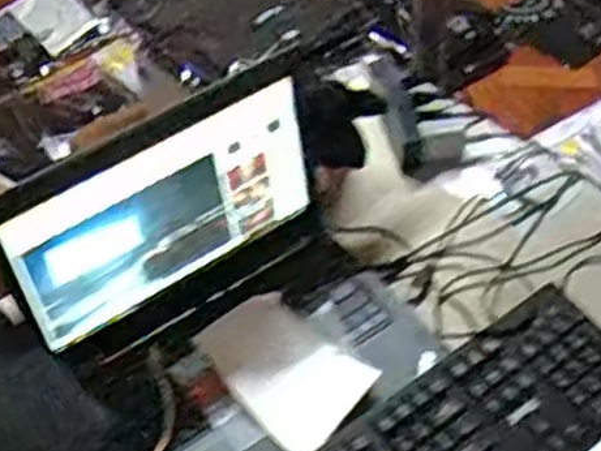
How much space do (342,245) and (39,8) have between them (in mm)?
1555

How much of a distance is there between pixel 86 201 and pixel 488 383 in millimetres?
363

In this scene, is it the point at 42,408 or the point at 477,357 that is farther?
the point at 477,357

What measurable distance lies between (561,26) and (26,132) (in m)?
1.190

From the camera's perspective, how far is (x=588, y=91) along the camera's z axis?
6.558 feet

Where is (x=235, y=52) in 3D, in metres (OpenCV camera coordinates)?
(-0.079, -0.208, 1.163)

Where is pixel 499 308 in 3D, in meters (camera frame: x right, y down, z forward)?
(0.181, 0.075, 0.869)

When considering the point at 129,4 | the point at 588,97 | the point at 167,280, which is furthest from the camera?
the point at 588,97

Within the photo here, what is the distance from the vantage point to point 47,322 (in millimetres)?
798

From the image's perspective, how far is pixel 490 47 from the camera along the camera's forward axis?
2.185 m

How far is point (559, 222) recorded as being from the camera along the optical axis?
0.937m

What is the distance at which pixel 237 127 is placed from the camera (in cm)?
82.6

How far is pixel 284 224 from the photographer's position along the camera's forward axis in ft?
3.057

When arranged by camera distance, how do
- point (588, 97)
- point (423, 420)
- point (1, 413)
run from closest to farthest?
point (1, 413) → point (423, 420) → point (588, 97)

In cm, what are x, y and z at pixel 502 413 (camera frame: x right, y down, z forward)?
(16.4, 15.3, 77.6)

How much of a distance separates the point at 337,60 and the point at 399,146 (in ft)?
0.686

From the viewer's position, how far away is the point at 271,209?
2.886 ft

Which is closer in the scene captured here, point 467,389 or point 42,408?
point 42,408

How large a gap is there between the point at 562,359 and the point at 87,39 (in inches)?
63.75

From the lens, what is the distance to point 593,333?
83.4 cm

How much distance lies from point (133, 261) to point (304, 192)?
0.572ft

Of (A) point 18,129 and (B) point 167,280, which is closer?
(B) point 167,280

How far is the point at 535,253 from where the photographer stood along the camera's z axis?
917 mm
